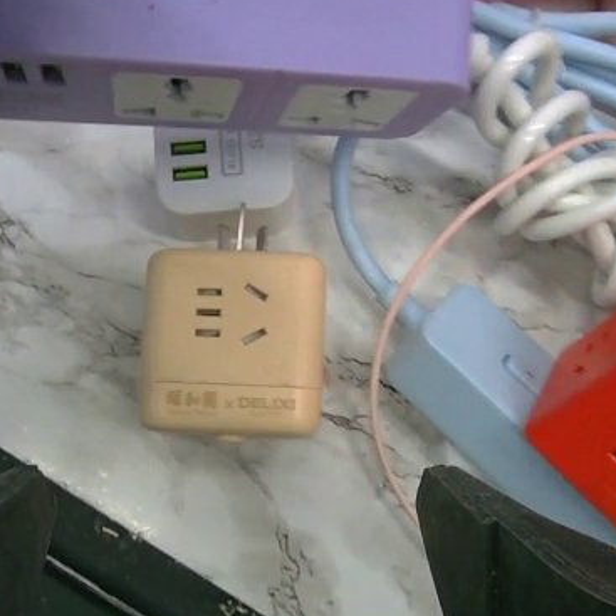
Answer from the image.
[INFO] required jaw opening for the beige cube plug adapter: 5.5cm
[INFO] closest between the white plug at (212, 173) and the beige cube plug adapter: the beige cube plug adapter
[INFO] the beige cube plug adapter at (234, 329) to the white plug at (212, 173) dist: 6.7cm
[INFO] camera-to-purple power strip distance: 16.6cm
